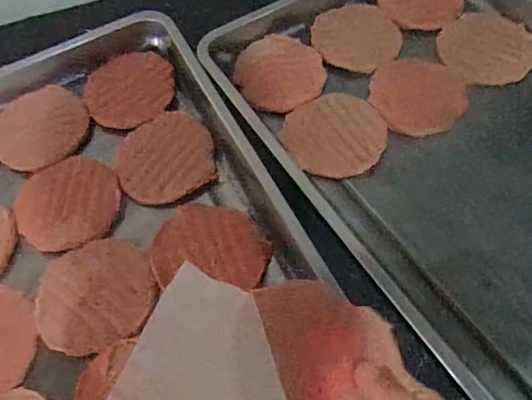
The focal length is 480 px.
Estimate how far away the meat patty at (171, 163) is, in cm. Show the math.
Edges: (114, 165), (216, 165)
Real size ≈ 11.2 cm
Size in the image = 216 - 114 = 102 px
Depth = focal length · real size / size in the image = 480 · 11.2 / 102 = 52.7 cm
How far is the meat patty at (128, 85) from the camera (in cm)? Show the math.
Edges: (82, 91), (175, 91)
Real size ≈ 11.0 cm
Size in the image = 175 - 82 = 93 px
Depth = focal length · real size / size in the image = 480 · 11.0 / 93 = 56.8 cm
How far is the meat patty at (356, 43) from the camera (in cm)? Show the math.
Edges: (310, 38), (402, 38)
Real size ≈ 11.7 cm
Size in the image = 402 - 310 = 92 px
Depth = focal length · real size / size in the image = 480 · 11.7 / 92 = 61.0 cm
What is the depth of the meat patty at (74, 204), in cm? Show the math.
Edges: (13, 203), (120, 203)
Real size ≈ 11.4 cm
Size in the image = 120 - 13 = 107 px
Depth = focal length · real size / size in the image = 480 · 11.4 / 107 = 51.1 cm
